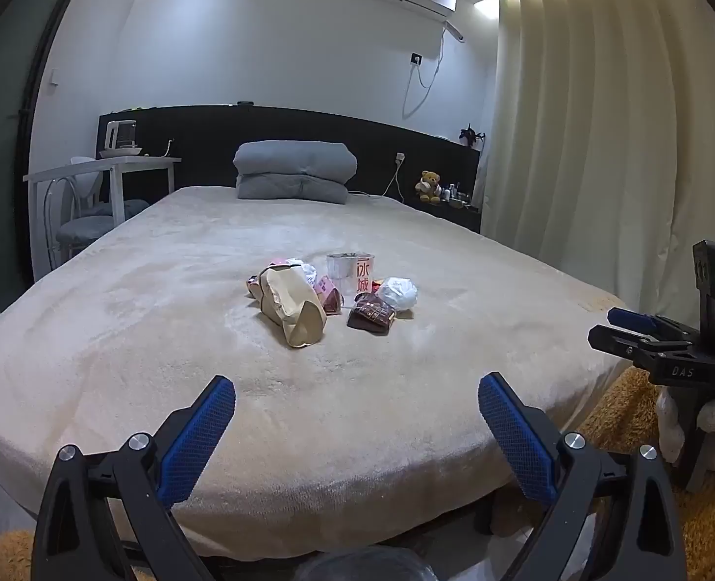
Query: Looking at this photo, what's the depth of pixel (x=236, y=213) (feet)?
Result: 3.4 ft
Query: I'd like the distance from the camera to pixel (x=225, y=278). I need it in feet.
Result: 1.5 ft
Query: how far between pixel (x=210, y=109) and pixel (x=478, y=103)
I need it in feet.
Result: 7.3 ft
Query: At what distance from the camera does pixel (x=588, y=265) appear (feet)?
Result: 3.9 ft
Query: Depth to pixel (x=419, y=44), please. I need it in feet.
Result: 6.1 ft
